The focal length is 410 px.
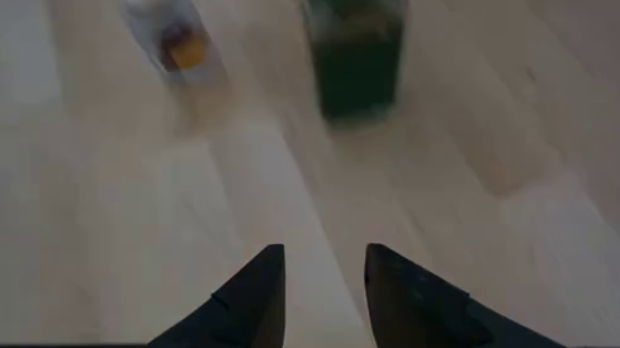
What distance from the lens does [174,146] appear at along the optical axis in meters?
0.25

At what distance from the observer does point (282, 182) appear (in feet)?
0.76

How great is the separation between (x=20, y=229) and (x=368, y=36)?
0.23 metres

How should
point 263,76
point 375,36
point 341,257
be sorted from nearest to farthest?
point 375,36 → point 341,257 → point 263,76

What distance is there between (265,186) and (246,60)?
0.09m

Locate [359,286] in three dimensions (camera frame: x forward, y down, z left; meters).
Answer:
(0.204, 0.056, -0.024)

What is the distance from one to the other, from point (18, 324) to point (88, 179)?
90 millimetres

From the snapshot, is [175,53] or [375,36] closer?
[375,36]

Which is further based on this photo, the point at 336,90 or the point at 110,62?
the point at 110,62

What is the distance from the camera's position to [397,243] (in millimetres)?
212

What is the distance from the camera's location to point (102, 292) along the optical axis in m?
0.21

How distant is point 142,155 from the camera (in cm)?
24.9

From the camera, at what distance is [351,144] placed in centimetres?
23.7

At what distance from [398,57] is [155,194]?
15.4 cm

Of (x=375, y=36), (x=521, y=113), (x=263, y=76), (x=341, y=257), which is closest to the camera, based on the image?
(x=375, y=36)

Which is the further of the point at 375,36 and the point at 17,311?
the point at 17,311

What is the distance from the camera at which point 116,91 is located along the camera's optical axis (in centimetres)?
27.2

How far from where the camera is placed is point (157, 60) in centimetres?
25.0

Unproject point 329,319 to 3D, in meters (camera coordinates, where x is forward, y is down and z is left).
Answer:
(0.199, 0.072, -0.009)

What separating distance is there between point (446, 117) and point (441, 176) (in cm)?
3.7

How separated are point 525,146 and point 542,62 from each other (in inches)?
2.23

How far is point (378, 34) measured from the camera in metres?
0.19

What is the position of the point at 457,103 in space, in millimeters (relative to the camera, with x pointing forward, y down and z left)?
(241, -40, -83)
